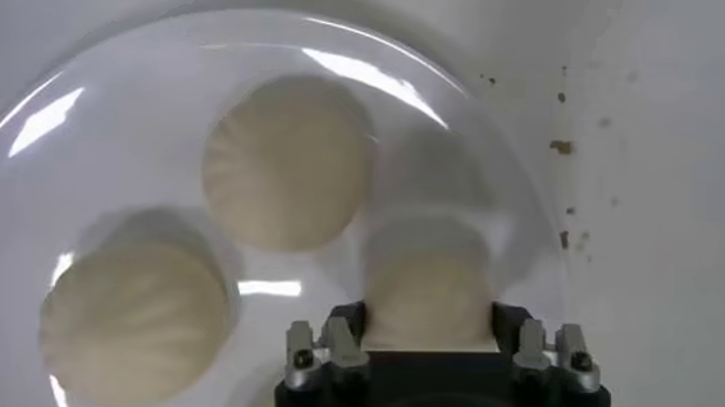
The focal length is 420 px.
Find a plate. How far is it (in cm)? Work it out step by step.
Pixel: (100, 138)
Edge pixels: (271, 10), (278, 373)
Size in the image = sqrt((278 - 271)**2 + (373 - 10)**2) = 363 px
True size ~ 19.0 cm
Distance from the camera = focal length * true size / size in the image = 420 * 19.0 / 363 = 22.0 cm
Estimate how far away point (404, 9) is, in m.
0.236
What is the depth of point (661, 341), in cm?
26.6
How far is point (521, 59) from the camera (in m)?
0.246
